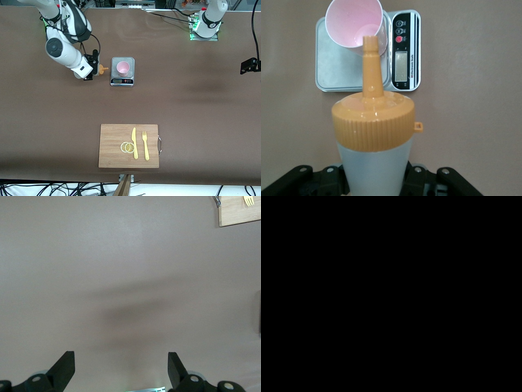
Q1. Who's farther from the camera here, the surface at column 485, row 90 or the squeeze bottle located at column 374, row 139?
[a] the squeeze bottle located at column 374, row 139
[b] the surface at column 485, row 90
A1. [b]

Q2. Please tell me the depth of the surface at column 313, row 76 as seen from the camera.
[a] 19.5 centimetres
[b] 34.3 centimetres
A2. [b]

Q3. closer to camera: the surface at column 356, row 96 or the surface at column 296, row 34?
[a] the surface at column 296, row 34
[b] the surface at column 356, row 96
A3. [b]

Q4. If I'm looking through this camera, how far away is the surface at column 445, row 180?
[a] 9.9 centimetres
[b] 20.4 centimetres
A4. [a]

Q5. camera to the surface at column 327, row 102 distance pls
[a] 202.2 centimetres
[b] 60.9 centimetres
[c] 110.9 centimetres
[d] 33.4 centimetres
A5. [d]

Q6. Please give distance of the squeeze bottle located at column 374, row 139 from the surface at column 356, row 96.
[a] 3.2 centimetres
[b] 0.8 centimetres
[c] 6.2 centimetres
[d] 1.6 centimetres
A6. [a]

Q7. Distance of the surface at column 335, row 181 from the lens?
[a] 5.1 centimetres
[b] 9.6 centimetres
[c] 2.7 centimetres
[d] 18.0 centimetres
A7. [b]

